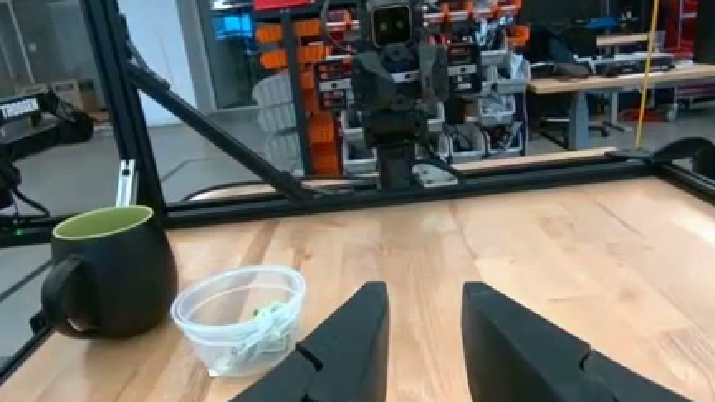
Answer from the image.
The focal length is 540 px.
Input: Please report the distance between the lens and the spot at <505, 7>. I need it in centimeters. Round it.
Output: 219 centimeters
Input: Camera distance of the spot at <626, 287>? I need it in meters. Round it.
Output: 0.47 meters
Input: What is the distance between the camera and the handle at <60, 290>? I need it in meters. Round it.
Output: 0.42 meters
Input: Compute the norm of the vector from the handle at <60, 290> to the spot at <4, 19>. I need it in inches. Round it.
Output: 222 inches
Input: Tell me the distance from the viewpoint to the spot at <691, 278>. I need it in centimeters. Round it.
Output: 47 centimeters
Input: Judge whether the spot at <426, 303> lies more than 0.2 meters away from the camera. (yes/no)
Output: Yes
